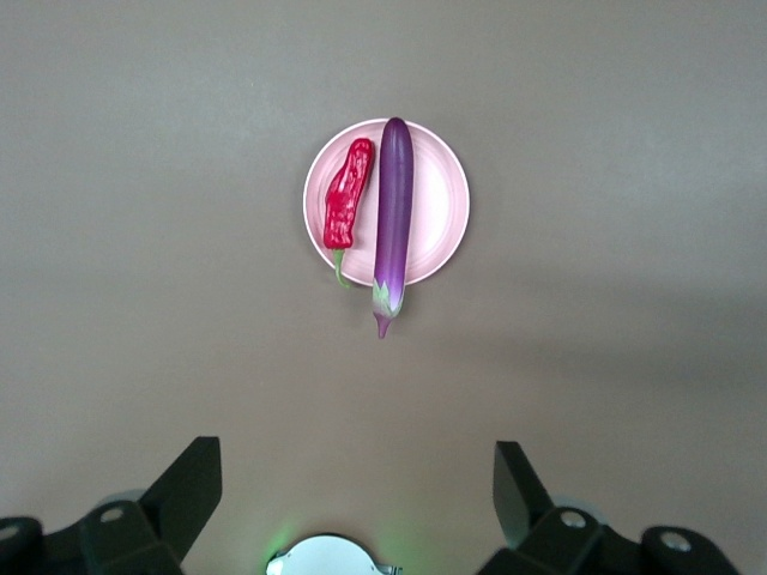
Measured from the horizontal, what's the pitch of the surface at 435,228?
6 degrees.
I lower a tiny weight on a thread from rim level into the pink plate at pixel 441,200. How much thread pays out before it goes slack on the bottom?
1.8 centimetres.
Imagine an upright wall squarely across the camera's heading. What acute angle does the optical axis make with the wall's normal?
78 degrees.
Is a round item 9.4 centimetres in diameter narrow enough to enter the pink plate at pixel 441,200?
Yes.
